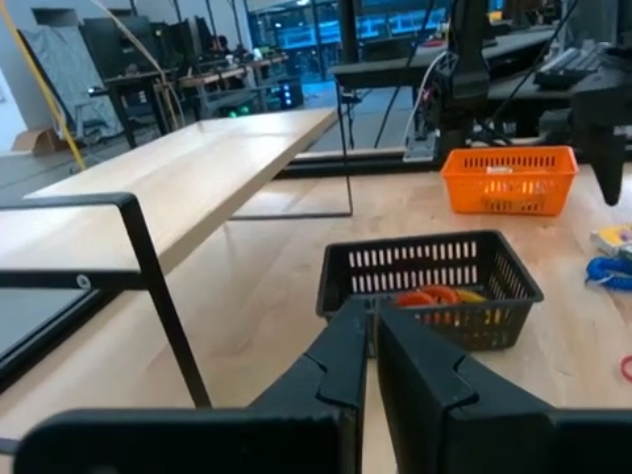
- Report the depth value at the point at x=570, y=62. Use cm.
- I'd say 88.2 cm.
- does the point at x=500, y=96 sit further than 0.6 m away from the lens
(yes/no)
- Yes
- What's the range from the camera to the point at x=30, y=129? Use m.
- About 4.687 m.
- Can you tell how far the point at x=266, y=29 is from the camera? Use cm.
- The depth is 378.4 cm.
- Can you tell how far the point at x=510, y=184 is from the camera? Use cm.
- Around 50.7 cm.
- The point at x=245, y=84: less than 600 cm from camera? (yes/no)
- Yes
